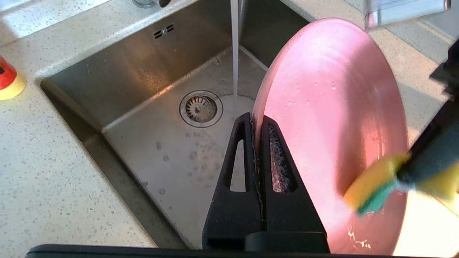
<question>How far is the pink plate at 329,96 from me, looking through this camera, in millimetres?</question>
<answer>215</answer>
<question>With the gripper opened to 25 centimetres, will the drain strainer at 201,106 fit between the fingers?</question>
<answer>yes</answer>
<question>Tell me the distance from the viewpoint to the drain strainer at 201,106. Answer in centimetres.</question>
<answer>62.2</answer>
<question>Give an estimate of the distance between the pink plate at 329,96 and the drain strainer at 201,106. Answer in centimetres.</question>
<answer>44.1</answer>
